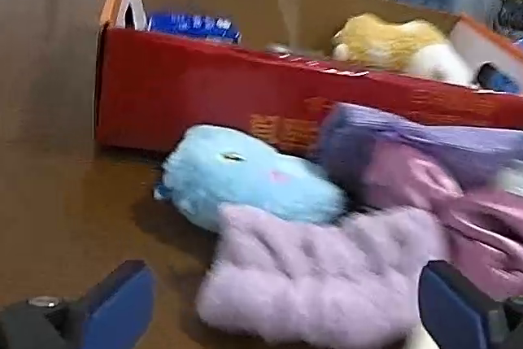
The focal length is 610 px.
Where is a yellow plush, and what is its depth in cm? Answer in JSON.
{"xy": [415, 47], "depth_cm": 51.4}
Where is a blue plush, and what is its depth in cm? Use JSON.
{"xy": [216, 164], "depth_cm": 27.7}
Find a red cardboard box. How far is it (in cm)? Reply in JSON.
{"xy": [158, 84], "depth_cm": 32.0}
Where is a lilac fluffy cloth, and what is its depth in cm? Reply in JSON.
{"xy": [338, 285], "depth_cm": 22.6}
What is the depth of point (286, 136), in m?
0.35
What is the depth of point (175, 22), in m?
0.50
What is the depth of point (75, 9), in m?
0.56
